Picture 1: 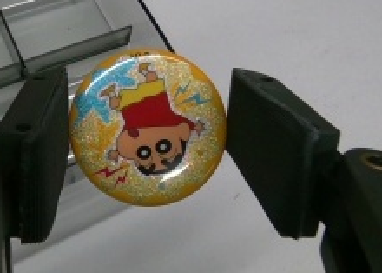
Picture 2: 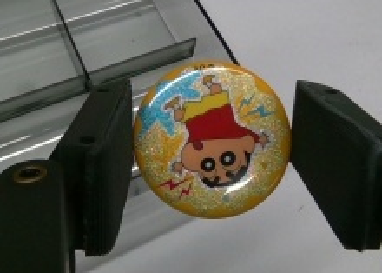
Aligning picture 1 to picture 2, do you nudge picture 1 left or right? right
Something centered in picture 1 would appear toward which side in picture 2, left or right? right
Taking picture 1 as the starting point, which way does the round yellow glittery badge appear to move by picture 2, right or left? right
